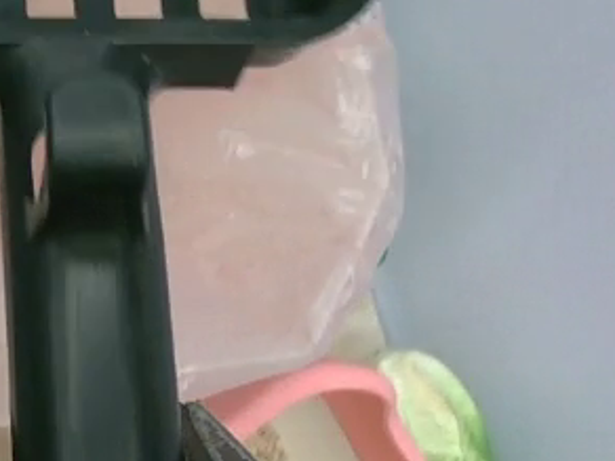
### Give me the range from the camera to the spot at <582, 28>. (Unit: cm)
66.8 cm, roughly.

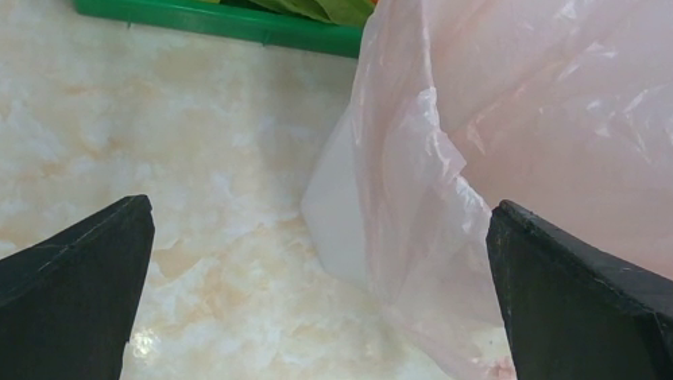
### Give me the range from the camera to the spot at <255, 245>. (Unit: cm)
50.5 cm, roughly.

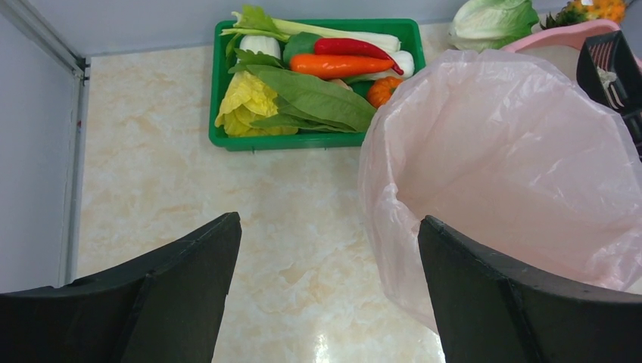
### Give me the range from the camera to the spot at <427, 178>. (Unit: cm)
43.2 cm, roughly.

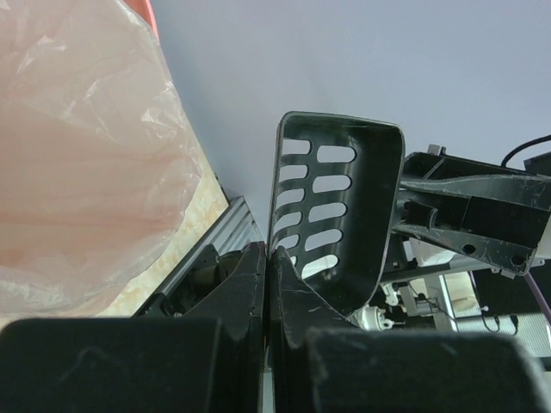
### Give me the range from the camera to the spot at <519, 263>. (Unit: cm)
25.9 cm, roughly.

